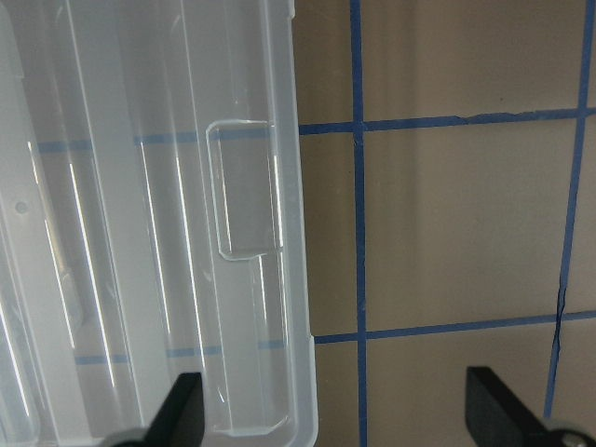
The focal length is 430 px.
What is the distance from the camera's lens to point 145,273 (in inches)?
18.23

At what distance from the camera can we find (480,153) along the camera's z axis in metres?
0.458

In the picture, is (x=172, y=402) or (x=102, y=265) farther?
(x=102, y=265)

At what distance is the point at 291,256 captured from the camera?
0.959 feet

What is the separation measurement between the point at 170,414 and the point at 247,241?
34.8 centimetres

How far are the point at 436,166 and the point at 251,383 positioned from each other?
0.322 meters

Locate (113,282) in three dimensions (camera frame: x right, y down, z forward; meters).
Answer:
(-0.199, 0.063, 0.462)

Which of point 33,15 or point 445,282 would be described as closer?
point 33,15

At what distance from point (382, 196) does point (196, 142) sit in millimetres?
200

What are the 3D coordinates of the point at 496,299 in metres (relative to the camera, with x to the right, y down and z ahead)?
(0.229, 0.088, 0.505)

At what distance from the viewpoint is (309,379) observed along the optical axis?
1.127 ft

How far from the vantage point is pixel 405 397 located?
0.530 metres

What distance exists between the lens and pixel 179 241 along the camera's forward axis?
0.457 m

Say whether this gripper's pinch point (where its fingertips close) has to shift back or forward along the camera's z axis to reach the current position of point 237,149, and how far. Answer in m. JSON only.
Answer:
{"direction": "forward", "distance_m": 0.278}

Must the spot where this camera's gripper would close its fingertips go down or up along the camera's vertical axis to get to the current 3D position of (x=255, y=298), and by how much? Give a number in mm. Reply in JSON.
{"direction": "down", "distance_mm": 25}

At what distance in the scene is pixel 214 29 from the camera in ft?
1.340

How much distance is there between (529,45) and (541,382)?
0.399 m

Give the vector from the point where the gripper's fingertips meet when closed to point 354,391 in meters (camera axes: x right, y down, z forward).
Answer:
(0.054, 0.145, 0.362)

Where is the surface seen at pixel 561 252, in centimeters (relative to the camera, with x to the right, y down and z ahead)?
(29.9, 3.4, 49.6)

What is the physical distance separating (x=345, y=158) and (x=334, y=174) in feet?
0.064

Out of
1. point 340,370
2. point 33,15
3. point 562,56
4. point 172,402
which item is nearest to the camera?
point 172,402

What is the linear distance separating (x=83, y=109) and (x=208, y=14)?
150mm

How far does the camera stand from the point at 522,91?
0.445m

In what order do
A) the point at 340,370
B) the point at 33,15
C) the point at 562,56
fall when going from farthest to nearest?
the point at 340,370, the point at 562,56, the point at 33,15

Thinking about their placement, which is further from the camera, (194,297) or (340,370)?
(340,370)

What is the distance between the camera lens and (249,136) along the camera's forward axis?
0.435 meters

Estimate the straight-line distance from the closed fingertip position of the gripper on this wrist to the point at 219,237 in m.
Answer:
0.318
